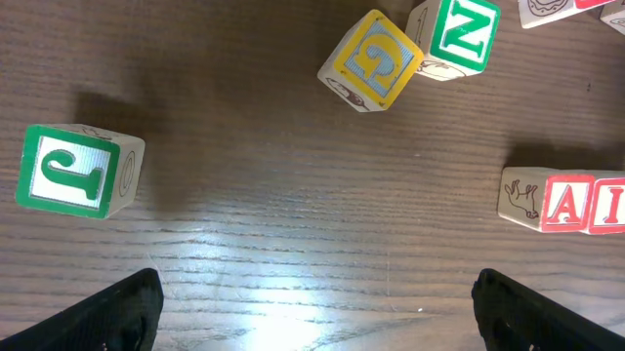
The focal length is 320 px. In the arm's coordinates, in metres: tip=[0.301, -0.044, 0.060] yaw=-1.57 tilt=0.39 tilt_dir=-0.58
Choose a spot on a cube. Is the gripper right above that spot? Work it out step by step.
Cube: pixel (565, 204)
Where the gripper would land: (282, 222)
Error right in the picture ≈ 0.142 m
Error up in the picture ≈ 0.011 m
Picture right, in the arm's axes = (cos(yaw), sin(yaw)) = (cos(-1.57), sin(-1.57)) = (0.001, -1.000)
Picture up, in the arm's axes = (-sin(yaw), cos(yaw)) = (1.000, 0.001)
Move = error right × picture right + error up × picture up = 0.142 × (0.001, -1.000) + 0.011 × (1.000, 0.001) = (0.011, -0.142) m
Goal = tip + move = (0.301, -0.044) + (0.011, -0.142) = (0.312, -0.186) m
Distance to move = √(0.011² + (-0.142)²) = 0.142 m
Lined up (within 0.02 m)? 0.142 ≥ 0.02, so no
